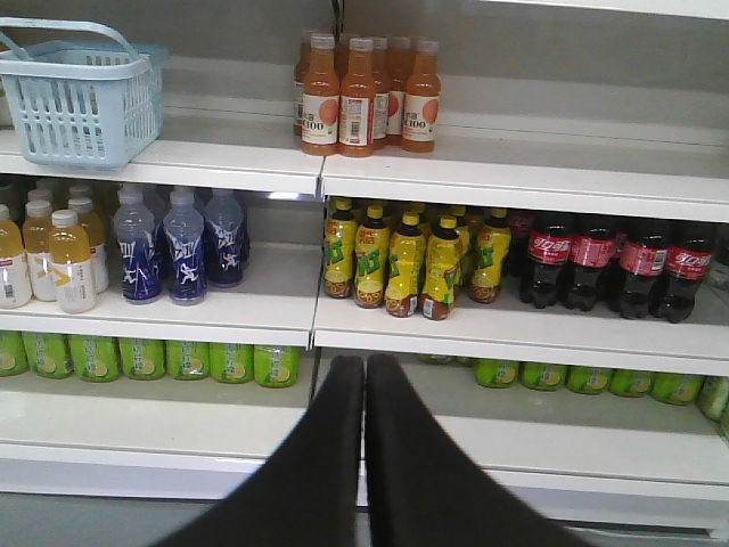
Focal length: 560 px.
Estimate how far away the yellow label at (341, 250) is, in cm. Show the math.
Actual size ≈ 5.6 cm
Opposite edges: (325, 249), (353, 252)
Apparent size = √((353 - 325)² + (252 - 249)²) = 28 px
Depth = focal length × actual size / apparent size = 560 × 5.6 / 28 = 112.0 cm
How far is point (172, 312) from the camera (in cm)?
93.4
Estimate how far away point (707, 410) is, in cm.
126.8
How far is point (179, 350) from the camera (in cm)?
103.0
